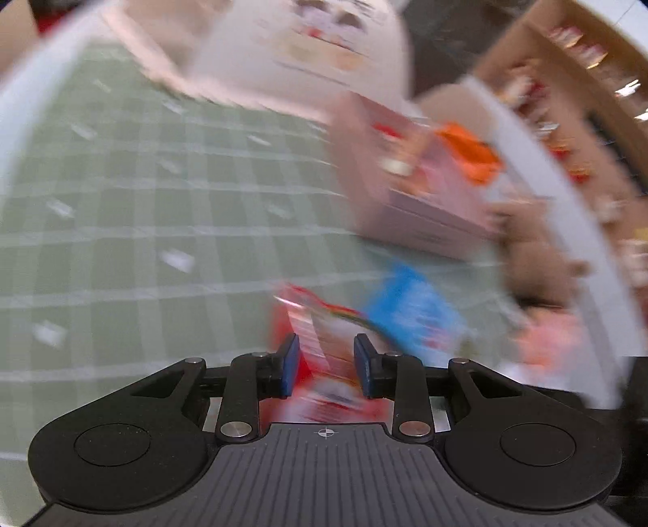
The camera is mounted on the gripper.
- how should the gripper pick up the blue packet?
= pinch it gently by an edge so the wrapper doesn't get crushed or torn.
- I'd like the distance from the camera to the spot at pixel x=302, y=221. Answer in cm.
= 27.5
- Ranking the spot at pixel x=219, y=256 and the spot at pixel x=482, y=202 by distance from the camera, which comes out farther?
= spot at pixel x=482, y=202
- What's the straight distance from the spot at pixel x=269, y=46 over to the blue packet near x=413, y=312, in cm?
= 37.7
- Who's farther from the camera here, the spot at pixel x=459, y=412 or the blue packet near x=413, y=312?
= blue packet near x=413, y=312
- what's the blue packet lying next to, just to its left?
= a red packet
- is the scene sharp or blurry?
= the table and everything on it are pretty blurry, while the gripper is in clear focus.
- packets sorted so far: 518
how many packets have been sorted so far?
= 518 packets have been sorted so far.
